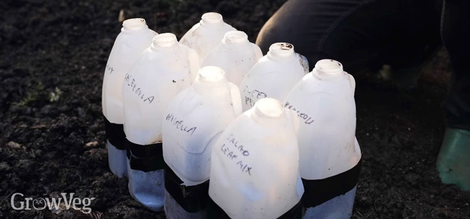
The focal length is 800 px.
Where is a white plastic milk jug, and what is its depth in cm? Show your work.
Location: (150, 112)
Edge pixels: (138, 201), (166, 33)
Apparent size = √((166 − 138)² + (201 − 33)²) = 170 px
True size ≈ 24.3 cm
Depth = focal length × true size / apparent size = 800 × 24.3 / 170 = 114.4 cm
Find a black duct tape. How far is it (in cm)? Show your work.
Location: (329, 186)
Edge pixels: (303, 199), (360, 171)
Apparent size = √((360 − 303)² + (199 − 171)²) = 64 px
True size ≈ 8.7 cm
Depth = focal length × true size / apparent size = 800 × 8.7 / 64 = 108.7 cm
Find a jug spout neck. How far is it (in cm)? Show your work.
Location: (211, 82)
Edge pixels: (196, 77), (229, 87)
Apparent size = √((229 − 196)² + (87 − 77)²) = 34 px
True size ≈ 4.6 cm
Depth = focal length × true size / apparent size = 800 × 4.6 / 34 = 108.2 cm
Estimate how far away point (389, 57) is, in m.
1.52
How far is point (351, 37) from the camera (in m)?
1.44
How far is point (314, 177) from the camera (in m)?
1.09
